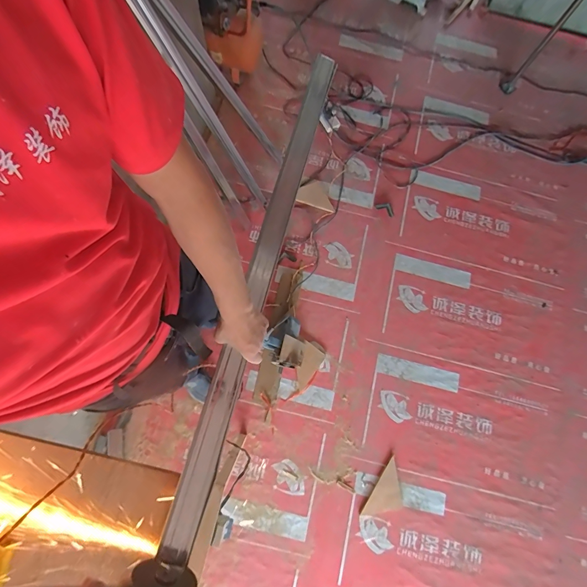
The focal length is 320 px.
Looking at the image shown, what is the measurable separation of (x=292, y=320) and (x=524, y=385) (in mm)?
1128

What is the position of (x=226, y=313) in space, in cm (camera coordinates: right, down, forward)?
(-11.3, 3.4, 54.3)

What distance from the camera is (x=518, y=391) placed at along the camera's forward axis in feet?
4.912

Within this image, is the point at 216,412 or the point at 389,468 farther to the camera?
the point at 389,468

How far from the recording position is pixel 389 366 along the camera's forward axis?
4.992 feet

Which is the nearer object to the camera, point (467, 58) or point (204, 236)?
point (204, 236)

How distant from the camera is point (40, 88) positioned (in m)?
0.200

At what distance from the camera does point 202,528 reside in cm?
55.8

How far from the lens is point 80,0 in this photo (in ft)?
0.685

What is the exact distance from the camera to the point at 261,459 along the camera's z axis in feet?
4.558

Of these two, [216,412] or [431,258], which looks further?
[431,258]

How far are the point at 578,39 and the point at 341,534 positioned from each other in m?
2.842

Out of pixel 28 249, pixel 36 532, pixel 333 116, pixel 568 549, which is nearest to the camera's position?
pixel 28 249

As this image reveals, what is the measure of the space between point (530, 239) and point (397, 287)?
2.363 feet

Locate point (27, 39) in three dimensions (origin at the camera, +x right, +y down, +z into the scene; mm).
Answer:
(-157, -150, 189)

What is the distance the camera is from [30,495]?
20.80 inches

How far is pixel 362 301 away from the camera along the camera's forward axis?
1.608 m

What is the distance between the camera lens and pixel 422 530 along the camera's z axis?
4.473 feet

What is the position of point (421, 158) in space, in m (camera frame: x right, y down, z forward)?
(0.804, -0.845, 2.012)

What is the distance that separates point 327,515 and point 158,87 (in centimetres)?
157.5

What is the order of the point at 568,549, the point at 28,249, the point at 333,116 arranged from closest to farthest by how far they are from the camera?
the point at 28,249, the point at 568,549, the point at 333,116

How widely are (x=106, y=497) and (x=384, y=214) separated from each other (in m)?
1.632

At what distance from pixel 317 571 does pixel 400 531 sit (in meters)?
0.382
